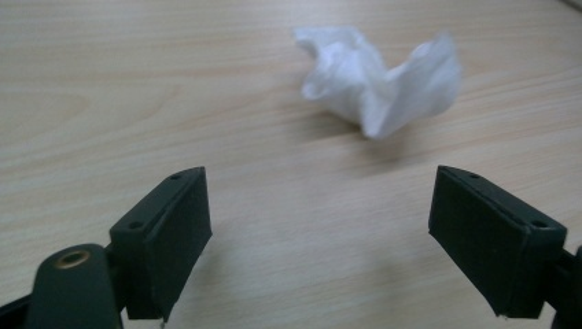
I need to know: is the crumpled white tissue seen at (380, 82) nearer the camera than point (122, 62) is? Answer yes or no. Yes.
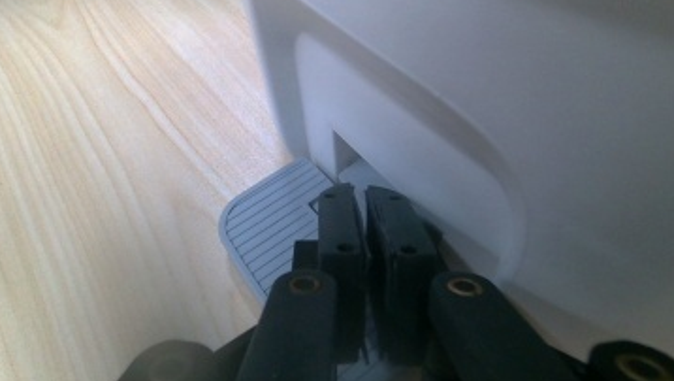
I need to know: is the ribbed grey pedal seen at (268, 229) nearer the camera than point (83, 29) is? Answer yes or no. Yes.
